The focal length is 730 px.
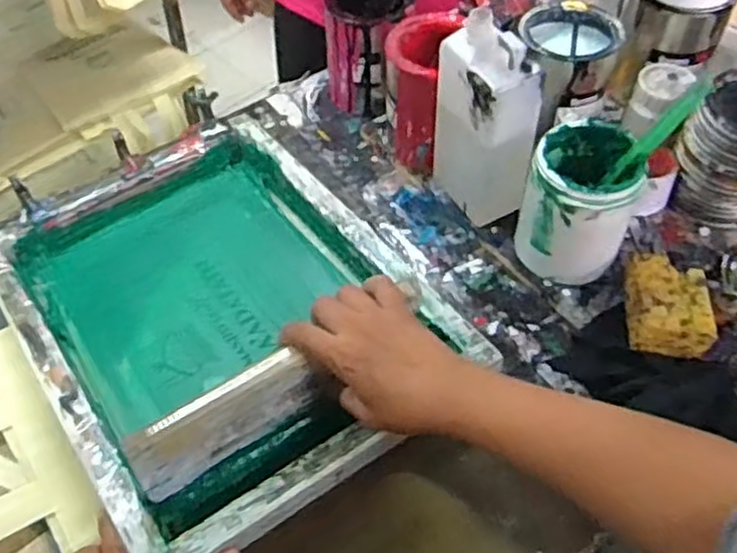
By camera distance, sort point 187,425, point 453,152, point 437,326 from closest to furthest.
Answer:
point 187,425 → point 437,326 → point 453,152

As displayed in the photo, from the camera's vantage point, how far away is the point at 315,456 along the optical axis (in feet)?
2.024

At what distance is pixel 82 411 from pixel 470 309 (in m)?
0.396

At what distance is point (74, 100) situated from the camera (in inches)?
57.36

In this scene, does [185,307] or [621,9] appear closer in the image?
[185,307]

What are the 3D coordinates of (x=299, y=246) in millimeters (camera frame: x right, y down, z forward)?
(-78, -34, 815)

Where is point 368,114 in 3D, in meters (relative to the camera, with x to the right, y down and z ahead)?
(-0.001, -0.213, 0.951)

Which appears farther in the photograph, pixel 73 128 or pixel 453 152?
pixel 73 128

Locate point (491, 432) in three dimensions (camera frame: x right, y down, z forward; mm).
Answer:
(86, 110, 530)

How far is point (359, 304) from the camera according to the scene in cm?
59.3

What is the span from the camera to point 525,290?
2.573 feet

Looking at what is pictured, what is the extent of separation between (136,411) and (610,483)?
422 mm

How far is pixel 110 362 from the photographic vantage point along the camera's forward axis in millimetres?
720

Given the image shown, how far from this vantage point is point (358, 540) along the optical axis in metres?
0.756

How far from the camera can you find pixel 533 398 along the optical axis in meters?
0.523

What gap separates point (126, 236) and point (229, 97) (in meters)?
1.828

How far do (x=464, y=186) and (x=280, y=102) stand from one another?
32.0 centimetres

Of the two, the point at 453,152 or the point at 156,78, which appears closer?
the point at 453,152

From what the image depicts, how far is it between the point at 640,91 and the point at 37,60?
4.319 ft

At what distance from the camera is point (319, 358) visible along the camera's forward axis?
0.570m

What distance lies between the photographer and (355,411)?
0.596 metres

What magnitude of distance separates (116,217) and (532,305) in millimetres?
479

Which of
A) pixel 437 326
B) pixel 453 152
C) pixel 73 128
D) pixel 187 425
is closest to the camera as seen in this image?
pixel 187 425
